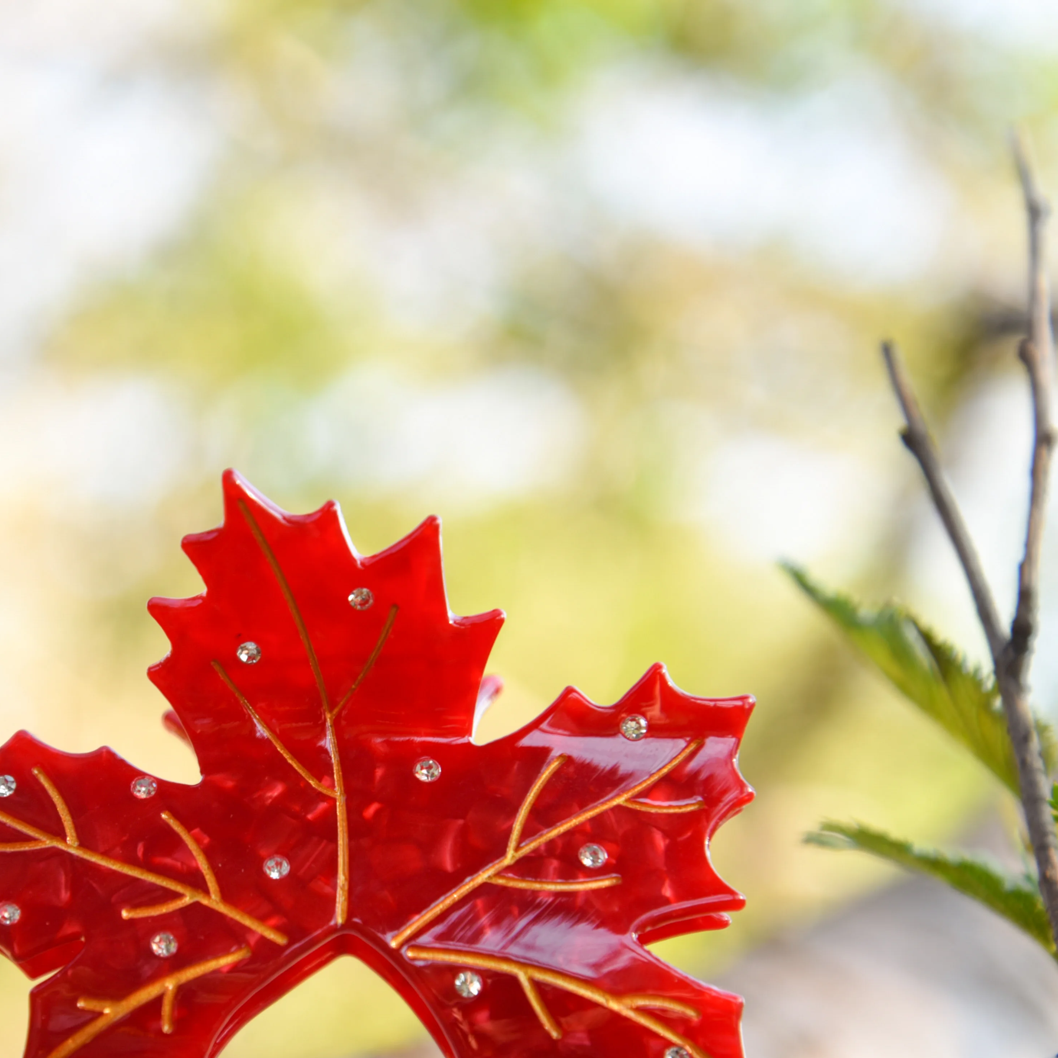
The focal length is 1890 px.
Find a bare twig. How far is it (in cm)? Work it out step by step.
Pixel: (942, 498)
Edge pixels: (885, 341), (1000, 654)
Apparent size = sqrt((1000 - 885)^2 + (654 - 341)^2) = 333 px
True size ≈ 3.1 cm
Distance from the camera = focal length * true size / apparent size = 1890 * 3.1 / 333 = 17.6 cm
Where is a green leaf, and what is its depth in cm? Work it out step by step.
Pixel: (951, 874)
Edge pixels: (824, 822), (1047, 917)
Apparent size = sqrt((1047 - 824)^2 + (917 - 822)^2) = 242 px
True size ≈ 2.3 cm
Distance from the camera = focal length * true size / apparent size = 1890 * 2.3 / 242 = 18.0 cm
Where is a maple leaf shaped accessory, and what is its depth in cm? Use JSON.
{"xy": [355, 842], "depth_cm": 18.7}
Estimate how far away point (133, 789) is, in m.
0.186
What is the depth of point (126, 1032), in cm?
18.6
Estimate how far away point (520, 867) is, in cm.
18.4
